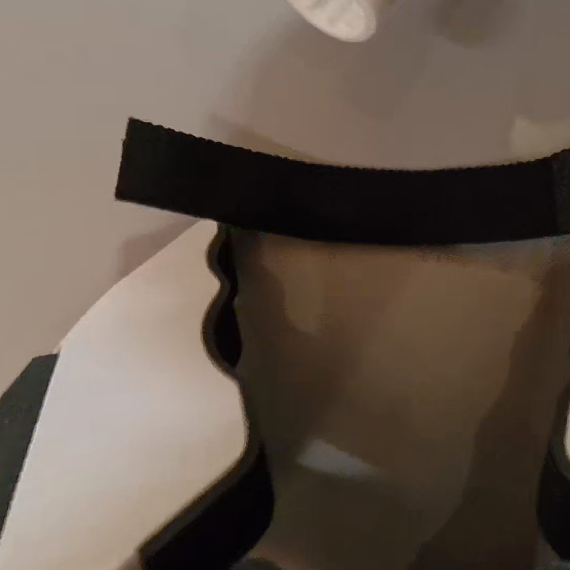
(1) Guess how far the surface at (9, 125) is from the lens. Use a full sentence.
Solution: In this image, the depth of the surface at (9, 125) is roughly 163 mm.
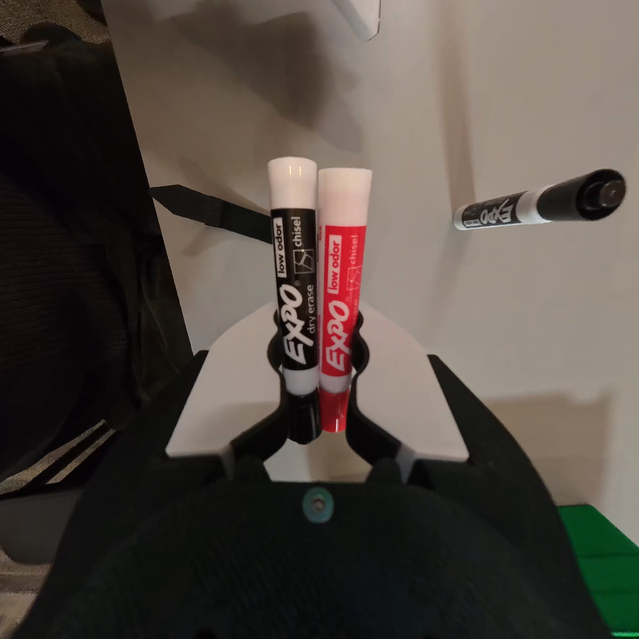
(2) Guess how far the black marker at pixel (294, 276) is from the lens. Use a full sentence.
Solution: In this image, the depth of the black marker at pixel (294, 276) is roughly 104 mm.
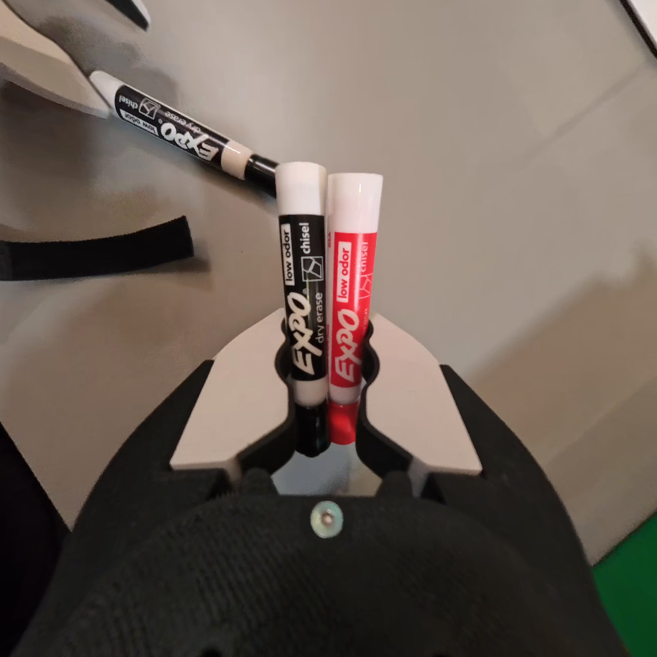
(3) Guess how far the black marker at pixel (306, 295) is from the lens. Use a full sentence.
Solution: In this image, the depth of the black marker at pixel (306, 295) is roughly 105 mm.
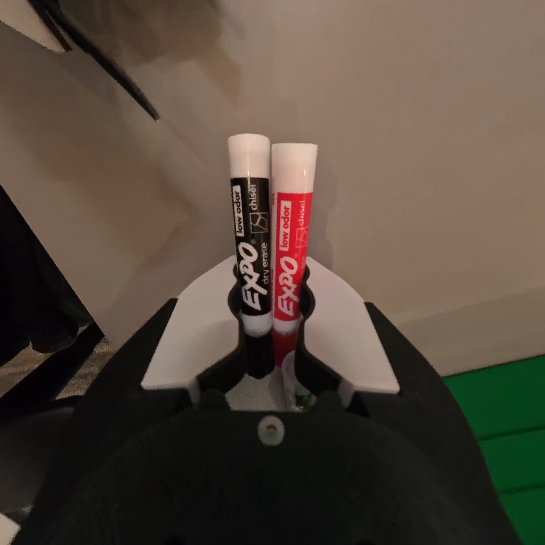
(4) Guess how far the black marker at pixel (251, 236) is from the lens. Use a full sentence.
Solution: In this image, the depth of the black marker at pixel (251, 236) is roughly 104 mm.
